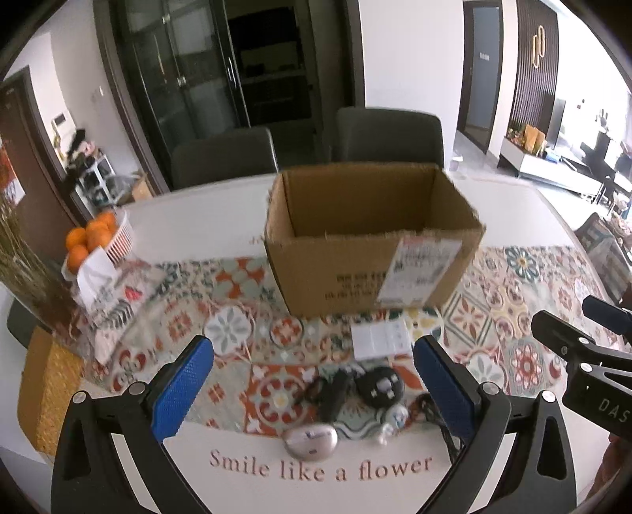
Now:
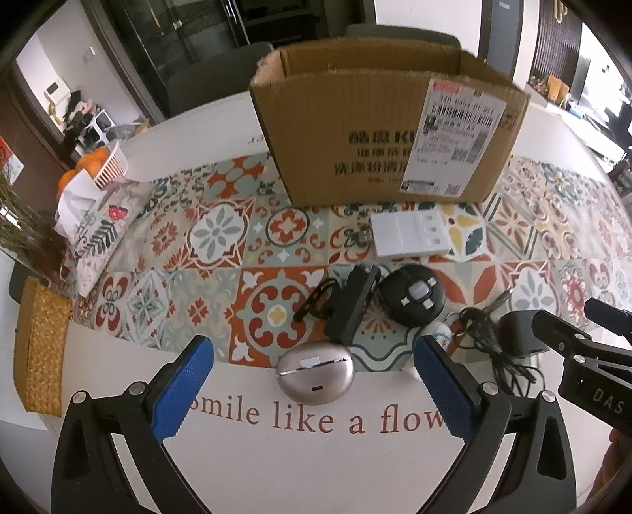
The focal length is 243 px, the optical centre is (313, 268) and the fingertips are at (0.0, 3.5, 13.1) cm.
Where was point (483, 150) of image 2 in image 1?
[442, 275]
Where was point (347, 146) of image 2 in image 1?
[335, 283]
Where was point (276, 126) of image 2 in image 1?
[283, 270]
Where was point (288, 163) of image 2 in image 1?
[290, 292]
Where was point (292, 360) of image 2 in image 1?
[293, 432]
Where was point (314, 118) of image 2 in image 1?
[311, 267]
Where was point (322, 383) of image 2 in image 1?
[316, 447]
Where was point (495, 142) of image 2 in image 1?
[451, 268]
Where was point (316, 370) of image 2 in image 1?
[311, 439]
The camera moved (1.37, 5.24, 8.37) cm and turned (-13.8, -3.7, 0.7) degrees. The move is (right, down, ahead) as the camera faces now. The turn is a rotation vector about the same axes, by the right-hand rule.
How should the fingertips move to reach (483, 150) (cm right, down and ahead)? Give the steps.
Same point in image 1: (442, 275)
Lens distortion: too large to triangulate
Depth ~ 16.5 cm
Right of the camera ~ 15.8 cm
Down from the camera ~ -11.0 cm
From the fingertips = (right, down, depth) - fingertips = (15.8, -11.0, 16.5) - (0.0, 3.5, 13.1) = (15.8, -14.5, 3.4) cm
Is that point where the fingertips would close? no
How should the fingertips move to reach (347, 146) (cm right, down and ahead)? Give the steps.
Same point in image 1: (335, 283)
Lens distortion: too large to triangulate
Depth ~ 18.4 cm
Right of the camera ~ 2.9 cm
Down from the camera ~ -10.2 cm
From the fingertips = (right, down, depth) - fingertips = (2.9, -10.2, 18.4) - (0.0, 3.5, 13.1) = (2.9, -13.7, 5.3) cm
Is that point where the fingertips would close? no
